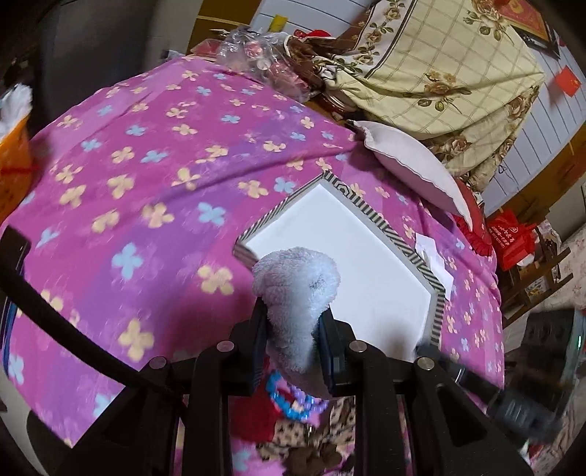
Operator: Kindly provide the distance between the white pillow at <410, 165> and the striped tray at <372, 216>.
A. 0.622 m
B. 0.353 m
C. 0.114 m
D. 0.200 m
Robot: D
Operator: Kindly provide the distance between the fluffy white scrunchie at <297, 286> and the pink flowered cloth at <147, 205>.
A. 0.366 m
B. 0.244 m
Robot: B
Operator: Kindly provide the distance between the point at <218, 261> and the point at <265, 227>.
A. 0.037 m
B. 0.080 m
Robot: B
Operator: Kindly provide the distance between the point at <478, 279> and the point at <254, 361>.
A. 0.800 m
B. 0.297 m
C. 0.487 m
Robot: A
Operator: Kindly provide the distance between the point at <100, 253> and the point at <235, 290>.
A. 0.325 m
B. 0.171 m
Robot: B
